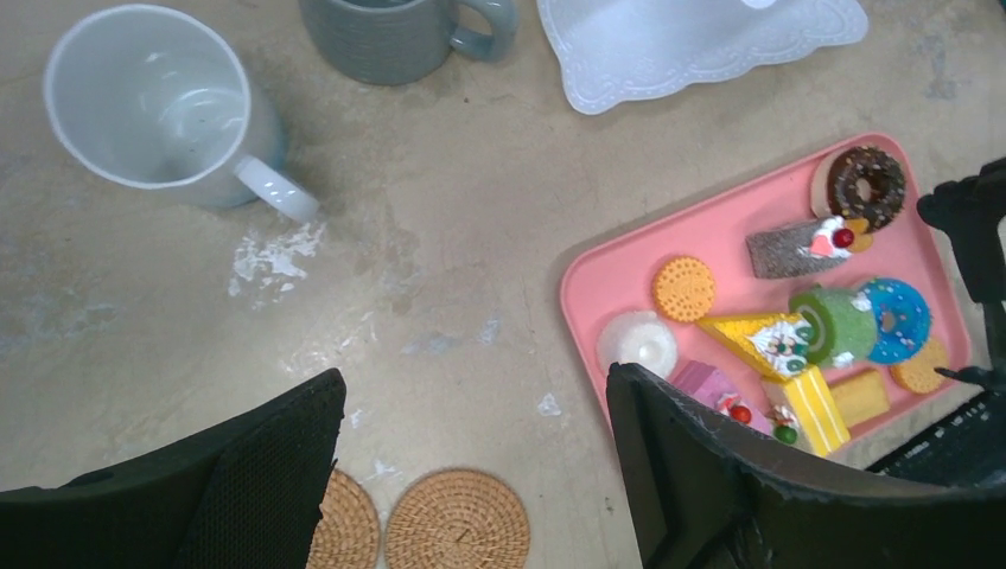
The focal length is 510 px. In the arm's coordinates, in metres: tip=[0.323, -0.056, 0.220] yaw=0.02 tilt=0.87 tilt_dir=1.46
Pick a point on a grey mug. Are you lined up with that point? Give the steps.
Grey mug: at (386, 40)
Spot straight below the gripper: (451, 334)
Gap right in the image ≈ -0.041 m
Gap up in the image ≈ 0.169 m
Image right, in the arm's axes = (cos(yaw), sin(yaw)) = (cos(0.02), sin(0.02)) = (1.000, 0.020)
Image up, in the arm's axes = (-sin(yaw), cos(yaw)) = (-0.020, 1.000)
Move = gap right · image right + gap up · image up = -0.041 · (1.000, 0.020) + 0.169 · (-0.020, 1.000) = (-0.044, 0.168) m
New position = tip + move = (0.323, -0.056) + (-0.044, 0.168) = (0.279, 0.112) m
Distance to move = √((-0.044)² + 0.168²) = 0.174 m
Lined up (within 0.02 m)? 0.174 ≥ 0.02, so no
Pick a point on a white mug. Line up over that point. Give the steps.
White mug: at (161, 117)
Spot straight below the gripper: (451, 334)
Gap right in the image ≈ -0.179 m
Gap up in the image ≈ 0.135 m
Image right, in the arm's axes = (cos(yaw), sin(yaw)) = (cos(0.02), sin(0.02)) = (1.000, 0.020)
Image up, in the arm's axes = (-sin(yaw), cos(yaw)) = (-0.020, 1.000)
Move = gap right · image right + gap up · image up = -0.179 · (1.000, 0.020) + 0.135 · (-0.020, 1.000) = (-0.182, 0.131) m
New position = tip + move = (0.323, -0.056) + (-0.182, 0.131) = (0.141, 0.075) m
Distance to move = √((-0.182)² + 0.131²) = 0.224 m
Already lined up (within 0.02 m)? 0.224 ≥ 0.02, so no
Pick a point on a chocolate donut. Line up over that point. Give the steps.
Chocolate donut: at (860, 162)
Spot straight below the gripper: (451, 334)
Gap right in the image ≈ 0.295 m
Gap up in the image ≈ 0.124 m
Image right, in the arm's axes = (cos(yaw), sin(yaw)) = (cos(0.02), sin(0.02)) = (1.000, 0.020)
Image up, in the arm's axes = (-sin(yaw), cos(yaw)) = (-0.020, 1.000)
Move = gap right · image right + gap up · image up = 0.295 · (1.000, 0.020) + 0.124 · (-0.020, 1.000) = (0.293, 0.130) m
New position = tip + move = (0.323, -0.056) + (0.293, 0.130) = (0.616, 0.074) m
Distance to move = √(0.293² + 0.130²) = 0.321 m
Already lined up (within 0.02 m)? 0.321 ≥ 0.02, so no
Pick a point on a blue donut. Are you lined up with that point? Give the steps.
Blue donut: at (903, 317)
Spot straight below the gripper: (451, 334)
Gap right in the image ≈ 0.339 m
Gap up in the image ≈ 0.011 m
Image right, in the arm's axes = (cos(yaw), sin(yaw)) = (cos(0.02), sin(0.02)) = (1.000, 0.020)
Image up, in the arm's axes = (-sin(yaw), cos(yaw)) = (-0.020, 1.000)
Move = gap right · image right + gap up · image up = 0.339 · (1.000, 0.020) + 0.011 · (-0.020, 1.000) = (0.339, 0.018) m
New position = tip + move = (0.323, -0.056) + (0.339, 0.018) = (0.662, -0.038) m
Distance to move = √(0.339² + 0.018²) = 0.339 m
Lined up (within 0.02 m)? 0.339 ≥ 0.02, so no
